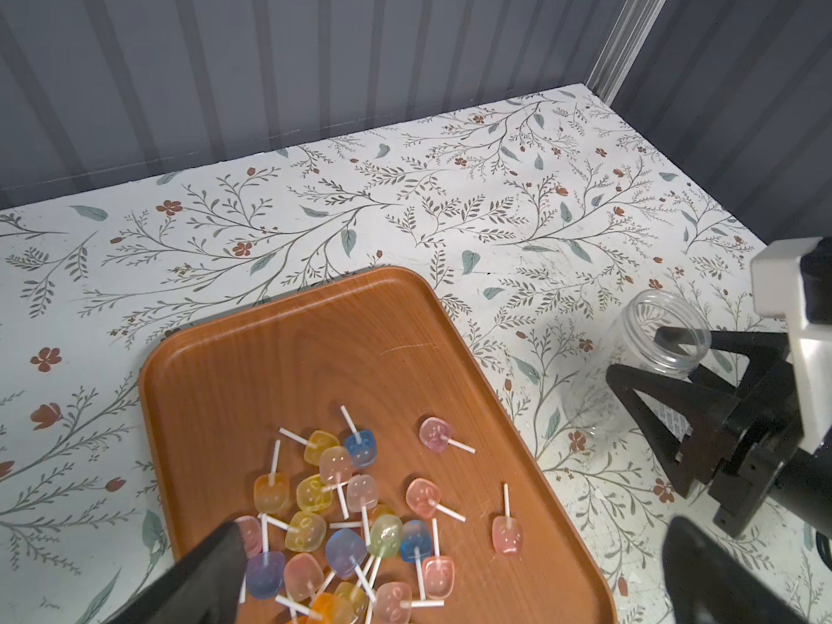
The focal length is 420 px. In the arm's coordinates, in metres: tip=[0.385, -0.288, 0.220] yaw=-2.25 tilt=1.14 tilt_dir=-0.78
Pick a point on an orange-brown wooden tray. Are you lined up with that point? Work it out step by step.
Orange-brown wooden tray: at (360, 342)
Going straight down, the gripper lands at: (376, 607)
Error right in the image ~ -0.030 m
Error up in the image ~ 0.165 m
Image right, in the arm's axes = (cos(yaw), sin(yaw)) = (cos(-2.25), sin(-2.25)) = (-0.628, -0.778)
Image up, in the arm's axes = (-sin(yaw), cos(yaw)) = (0.778, -0.628)
Move = error right * image right + error up * image up = -0.030 * (-0.628, -0.778) + 0.165 * (0.778, -0.628) = (0.147, -0.080) m
New position = tip + move = (0.385, -0.288) + (0.147, -0.080) = (0.532, -0.368) m
Distance to move = sqrt(0.147**2 + (-0.080)**2) = 0.167 m
Lined up (within 0.02 m)? 0.167 >= 0.02, so no
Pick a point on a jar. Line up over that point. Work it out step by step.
Jar: at (595, 409)
Going straight down, the gripper lands at: (376, 607)
Error right in the image ~ 0.170 m
Error up in the image ~ 0.133 m
Image right, in the arm's axes = (cos(yaw), sin(yaw)) = (cos(-2.25), sin(-2.25)) = (-0.628, -0.778)
Image up, in the arm's axes = (-sin(yaw), cos(yaw)) = (0.778, -0.628)
Move = error right * image right + error up * image up = 0.170 * (-0.628, -0.778) + 0.133 * (0.778, -0.628) = (-0.003, -0.216) m
New position = tip + move = (0.385, -0.288) + (-0.003, -0.216) = (0.382, -0.504) m
Distance to move = sqrt((-0.003)**2 + (-0.216)**2) = 0.216 m
Already lined up (within 0.02 m)? 0.216 >= 0.02, so no
